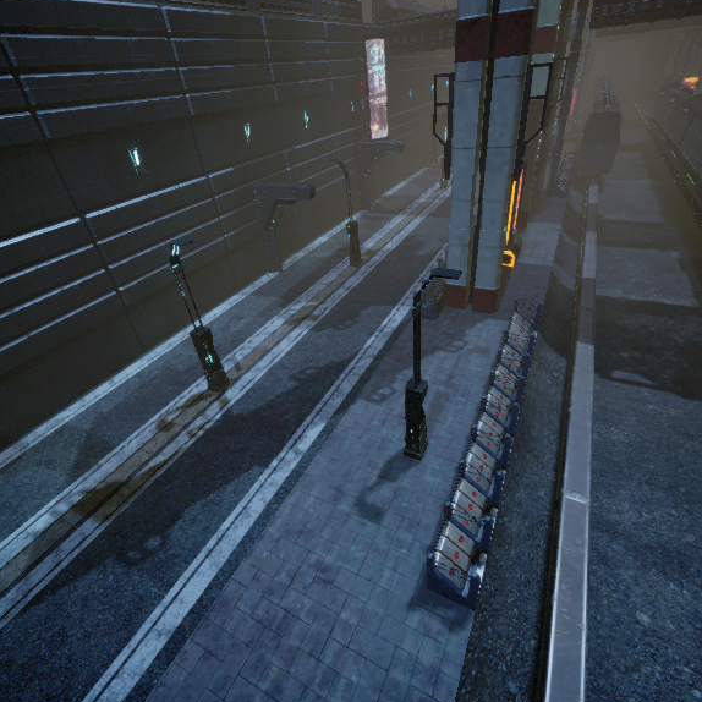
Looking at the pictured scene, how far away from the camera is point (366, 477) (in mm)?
10795

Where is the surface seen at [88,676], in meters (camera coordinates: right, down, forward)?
(-5.03, 6.24, 7.78)

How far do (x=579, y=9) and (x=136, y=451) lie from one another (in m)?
32.9

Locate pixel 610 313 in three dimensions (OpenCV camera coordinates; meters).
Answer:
(11.94, -1.74, 17.93)

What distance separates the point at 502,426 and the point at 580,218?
2376 centimetres

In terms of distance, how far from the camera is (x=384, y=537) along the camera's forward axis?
941 cm

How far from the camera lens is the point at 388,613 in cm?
816

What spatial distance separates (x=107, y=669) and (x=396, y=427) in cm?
841

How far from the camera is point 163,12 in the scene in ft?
46.6

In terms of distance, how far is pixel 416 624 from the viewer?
26.1 ft

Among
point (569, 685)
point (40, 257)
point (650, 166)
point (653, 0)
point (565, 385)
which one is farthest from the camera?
point (650, 166)

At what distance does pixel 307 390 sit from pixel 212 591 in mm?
6578

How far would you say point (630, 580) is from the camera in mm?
9198

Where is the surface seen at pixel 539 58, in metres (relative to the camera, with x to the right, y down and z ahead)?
(9.60, -14.90, 19.26)

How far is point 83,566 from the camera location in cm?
954

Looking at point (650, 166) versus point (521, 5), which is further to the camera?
point (650, 166)

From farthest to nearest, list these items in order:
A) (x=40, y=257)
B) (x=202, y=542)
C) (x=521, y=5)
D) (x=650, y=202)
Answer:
(x=650, y=202)
(x=40, y=257)
(x=521, y=5)
(x=202, y=542)

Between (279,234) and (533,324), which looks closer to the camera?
(533,324)

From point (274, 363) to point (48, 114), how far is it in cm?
1070

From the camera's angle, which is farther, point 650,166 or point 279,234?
point 650,166

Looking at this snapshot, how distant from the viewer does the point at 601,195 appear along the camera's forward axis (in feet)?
105

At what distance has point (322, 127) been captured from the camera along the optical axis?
2468 cm

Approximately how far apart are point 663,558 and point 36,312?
1904 cm
